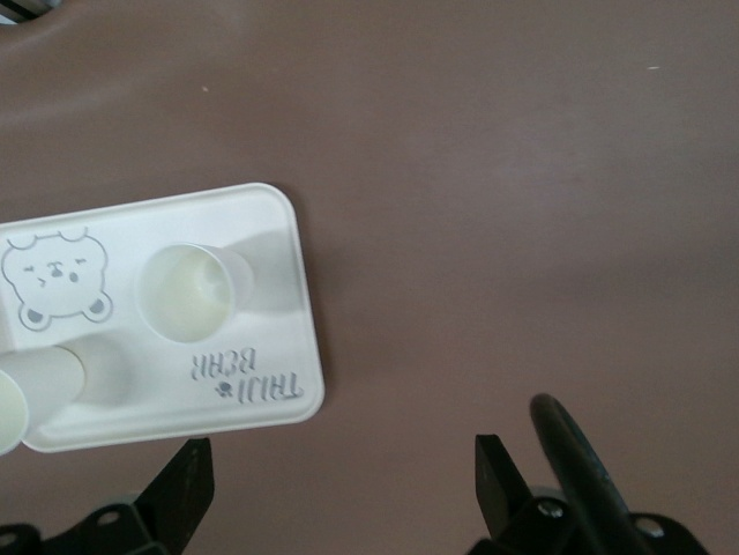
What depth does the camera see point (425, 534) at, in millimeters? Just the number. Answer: 437
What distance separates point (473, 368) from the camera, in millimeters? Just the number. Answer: 413
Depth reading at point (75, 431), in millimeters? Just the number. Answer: 439
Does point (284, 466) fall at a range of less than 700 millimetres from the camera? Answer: Yes.
